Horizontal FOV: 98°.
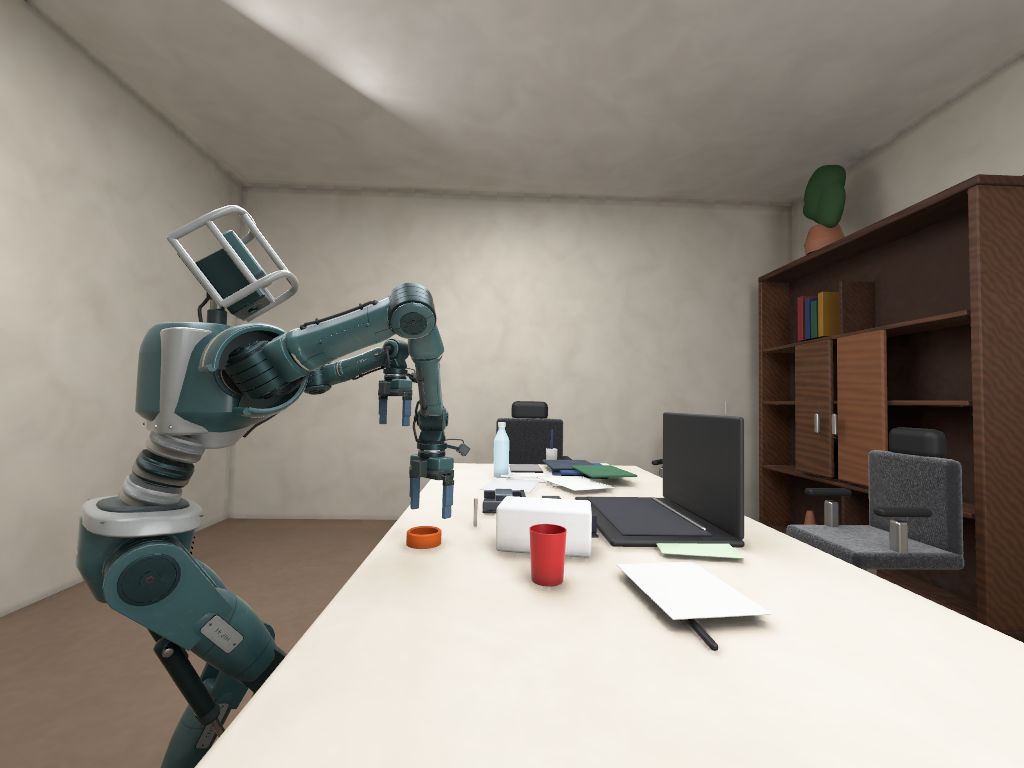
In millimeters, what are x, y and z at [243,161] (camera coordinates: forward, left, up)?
(3650, 2195, 1819)

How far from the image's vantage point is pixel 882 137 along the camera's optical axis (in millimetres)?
3164

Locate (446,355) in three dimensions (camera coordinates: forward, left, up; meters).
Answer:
(4.089, 0.600, 0.261)

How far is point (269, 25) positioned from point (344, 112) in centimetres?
70.3

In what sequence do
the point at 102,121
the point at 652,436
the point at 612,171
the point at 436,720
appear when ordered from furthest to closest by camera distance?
the point at 652,436
the point at 612,171
the point at 102,121
the point at 436,720

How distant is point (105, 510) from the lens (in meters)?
0.821

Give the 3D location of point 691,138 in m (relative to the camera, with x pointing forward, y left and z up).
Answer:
(3.219, -1.294, 1.770)

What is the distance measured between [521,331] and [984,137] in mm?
3206

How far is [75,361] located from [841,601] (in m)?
3.504

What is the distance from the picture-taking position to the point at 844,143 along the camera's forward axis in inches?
127.74

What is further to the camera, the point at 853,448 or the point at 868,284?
the point at 868,284

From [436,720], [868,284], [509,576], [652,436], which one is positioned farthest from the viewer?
[652,436]

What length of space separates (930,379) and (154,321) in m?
4.980

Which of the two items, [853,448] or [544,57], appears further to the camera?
[853,448]

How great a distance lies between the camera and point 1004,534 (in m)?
2.118

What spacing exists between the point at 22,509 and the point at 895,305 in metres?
5.111

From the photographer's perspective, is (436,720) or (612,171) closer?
(436,720)

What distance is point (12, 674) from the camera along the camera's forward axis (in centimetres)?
170.8

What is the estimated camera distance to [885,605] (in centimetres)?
75.7

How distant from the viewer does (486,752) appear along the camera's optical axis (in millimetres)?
423

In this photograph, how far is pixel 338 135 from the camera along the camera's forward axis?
326.5 centimetres

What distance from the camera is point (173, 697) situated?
1.595 m

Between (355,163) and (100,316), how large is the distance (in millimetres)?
2077
